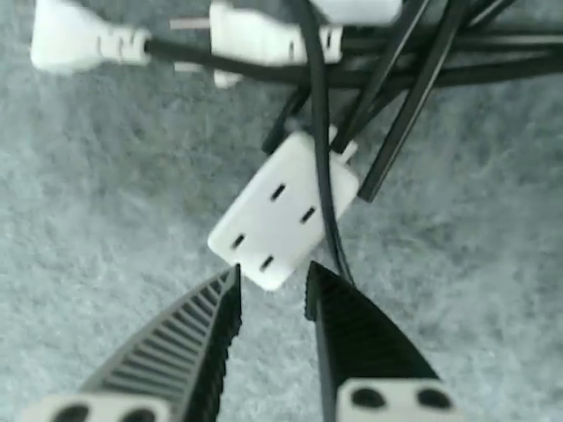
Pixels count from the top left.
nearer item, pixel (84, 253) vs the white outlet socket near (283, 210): white outlet socket near (283, 210)
